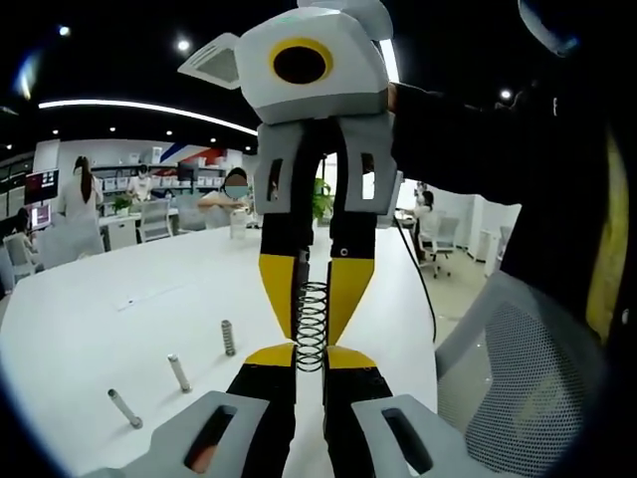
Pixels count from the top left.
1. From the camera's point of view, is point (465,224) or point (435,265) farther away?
point (465,224)
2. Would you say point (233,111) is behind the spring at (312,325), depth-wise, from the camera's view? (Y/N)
Y
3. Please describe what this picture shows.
The picture shows grippers with yellow and black jaws holding a coiled metal spring above a table bearing three small metallic cylindrical items, with people in an office in the background.
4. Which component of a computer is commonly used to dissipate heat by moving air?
A cooling fan
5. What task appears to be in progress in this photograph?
A coiled spring appears to be held or passed between two grippers above a table.
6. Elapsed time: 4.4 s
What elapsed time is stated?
4.4 seconds
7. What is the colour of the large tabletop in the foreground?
The large tabletop is white.
